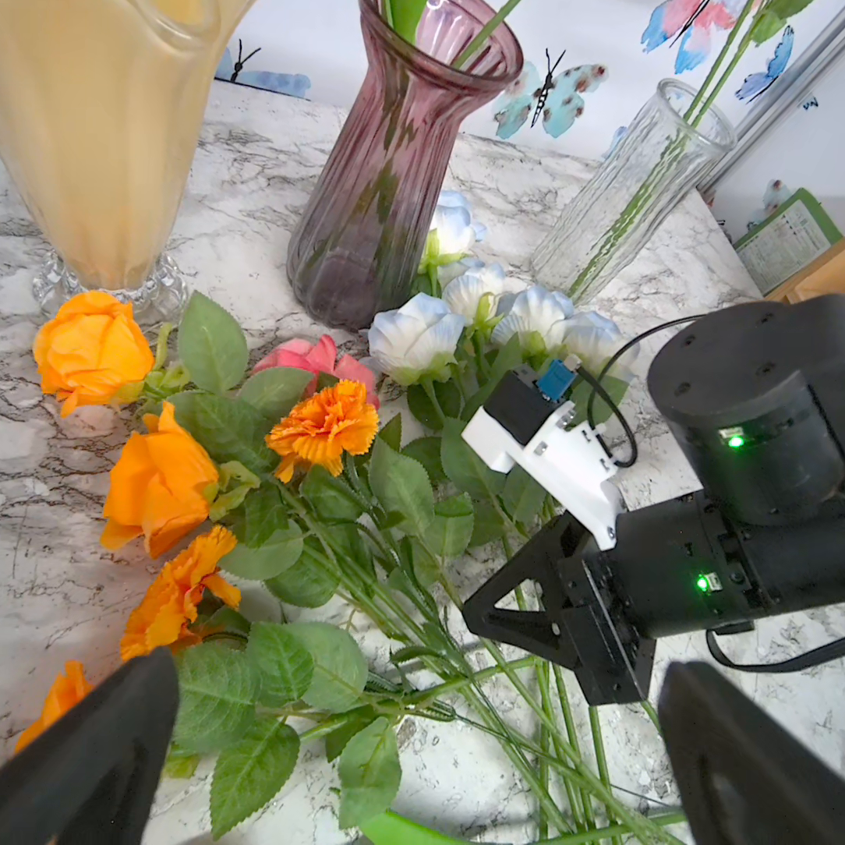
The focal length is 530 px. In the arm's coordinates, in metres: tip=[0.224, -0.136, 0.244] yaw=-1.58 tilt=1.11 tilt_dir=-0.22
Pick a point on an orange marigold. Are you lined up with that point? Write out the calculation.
Orange marigold: at (328, 427)
Where the gripper would land, going straight down: (257, 734)
Error right in the picture ≈ 0.011 m
Error up in the picture ≈ 0.135 m
Picture right, in the arm's axes = (cos(yaw), sin(yaw)) = (cos(-1.58), sin(-1.58)) = (-0.009, -1.000)
Picture up, in the arm's axes = (-sin(yaw), cos(yaw)) = (1.000, -0.009)
Move = error right × picture right + error up × picture up = 0.011 × (-0.009, -1.000) + 0.135 × (1.000, -0.009) = (0.135, -0.012) m
Target = tip + move = (0.224, -0.136) + (0.135, -0.012) = (0.359, -0.148) m
Distance to move = √(0.135² + (-0.012)²) = 0.136 m
Lined up (within 0.02 m)? 0.136 ≥ 0.02, so no
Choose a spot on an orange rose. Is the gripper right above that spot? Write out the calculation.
Orange rose: at (94, 355)
Where the gripper would land, going straight down: (257, 734)
Error right in the picture ≈ -0.118 m
Error up in the picture ≈ 0.166 m
Picture right, in the arm's axes = (cos(yaw), sin(yaw)) = (cos(-1.58), sin(-1.58)) = (-0.009, -1.000)
Picture up, in the arm's axes = (-sin(yaw), cos(yaw)) = (1.000, -0.009)
Move = error right × picture right + error up × picture up = -0.118 × (-0.009, -1.000) + 0.166 × (1.000, -0.009) = (0.167, 0.117) m
Target = tip + move = (0.224, -0.136) + (0.167, 0.117) = (0.391, -0.019) m
Distance to move = √(0.167² + 0.117²) = 0.204 m
Lined up (within 0.02 m)? 0.204 ≥ 0.02, so no
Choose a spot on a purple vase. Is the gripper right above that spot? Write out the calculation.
Purple vase: at (365, 226)
Where the gripper would land, going straight down: (257, 734)
Error right in the picture ≈ 0.018 m
Error up in the picture ≈ 0.271 m
Picture right, in the arm's axes = (cos(yaw), sin(yaw)) = (cos(-1.58), sin(-1.58)) = (-0.009, -1.000)
Picture up, in the arm's axes = (-sin(yaw), cos(yaw)) = (1.000, -0.009)
Move = error right × picture right + error up × picture up = 0.018 × (-0.009, -1.000) + 0.271 × (1.000, -0.009) = (0.271, -0.020) m
Target = tip + move = (0.224, -0.136) + (0.271, -0.020) = (0.495, -0.156) m
Distance to move = √(0.271² + (-0.020)²) = 0.272 m
Lined up (within 0.02 m)? 0.272 ≥ 0.02, so no
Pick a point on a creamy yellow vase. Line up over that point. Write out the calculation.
Creamy yellow vase: at (84, 8)
Where the gripper would land, going straight down: (257, 734)
Error right in the picture ≈ -0.114 m
Error up in the picture ≈ 0.187 m
Picture right, in the arm's axes = (cos(yaw), sin(yaw)) = (cos(-1.58), sin(-1.58)) = (-0.009, -1.000)
Picture up, in the arm's axes = (-sin(yaw), cos(yaw)) = (1.000, -0.009)
Move = error right × picture right + error up × picture up = -0.114 × (-0.009, -1.000) + 0.187 × (1.000, -0.009) = (0.188, 0.112) m
Target = tip + move = (0.224, -0.136) + (0.188, 0.112) = (0.412, -0.024) m
Distance to move = √(0.188² + 0.112²) = 0.219 m
Lined up to begin with (within 0.02 m)? 0.219 ≥ 0.02, so no
